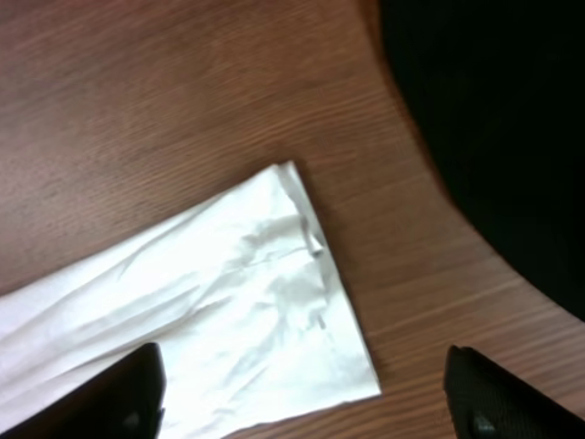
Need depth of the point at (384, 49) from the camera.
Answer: Approximately 23 cm.
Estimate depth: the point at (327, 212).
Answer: That's 26 cm.
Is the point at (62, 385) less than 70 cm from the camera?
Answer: yes
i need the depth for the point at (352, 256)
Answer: It's roughly 26 cm from the lens.
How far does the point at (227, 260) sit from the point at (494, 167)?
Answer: Around 18 cm, point to point.
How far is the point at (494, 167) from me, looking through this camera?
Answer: Maybe 24 cm.
